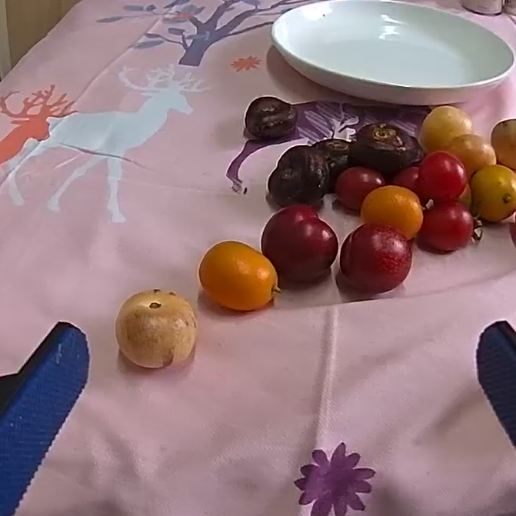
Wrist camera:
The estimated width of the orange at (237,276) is 4.0 centimetres.
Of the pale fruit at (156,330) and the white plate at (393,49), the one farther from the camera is the white plate.
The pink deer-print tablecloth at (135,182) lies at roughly 32.9 centimetres from the camera.
